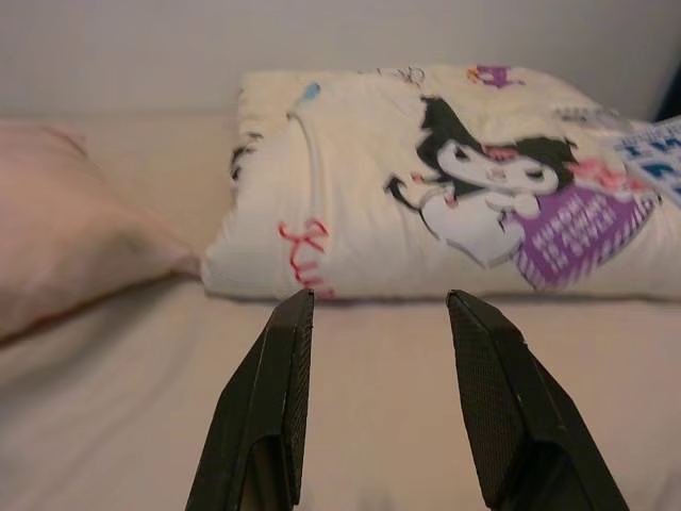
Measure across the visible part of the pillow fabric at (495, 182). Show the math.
Physical span ≈ 38.2 cm
Opposite edges: (238, 183), (639, 182)
Apparent span = √((639 − 238)² + (183 − 182)²) = 401 px
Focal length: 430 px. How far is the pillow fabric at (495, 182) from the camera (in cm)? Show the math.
Depth = focal length × physical span / apparent span = 430 × 38.2 / 401 = 41.0 cm
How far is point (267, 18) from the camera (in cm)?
83.0
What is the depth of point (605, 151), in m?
0.488
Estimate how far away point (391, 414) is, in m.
0.299
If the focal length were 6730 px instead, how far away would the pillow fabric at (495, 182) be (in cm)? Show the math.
Depth = focal length × physical span / apparent span = 6730 × 38.2 / 401 = 641.1 cm
